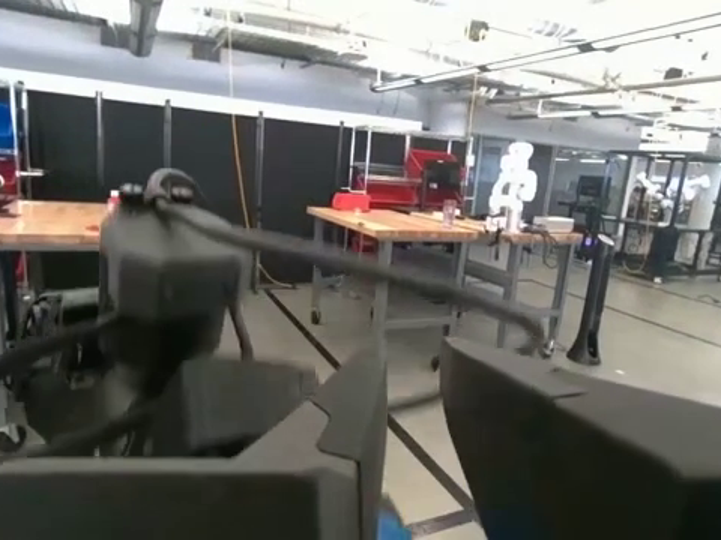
Input: Point (x=123, y=204) further away than point (x=585, y=129)? Yes or no?
Output: no
Input: depth of point (x=594, y=338)
Use feet. Leave out the unit.
Output: 12.1
Input: Need the closer of point (x=20, y=47) and point (x=711, y=267) to the camera.
Output: point (x=20, y=47)
Input: Point (x=594, y=338) to point (x=123, y=204), how far in feet? Leave out the unit.
Output: 13.1
Input: How far away from the viewer does point (x=430, y=189) sit in feet? Leave out the unit.
Output: 15.8
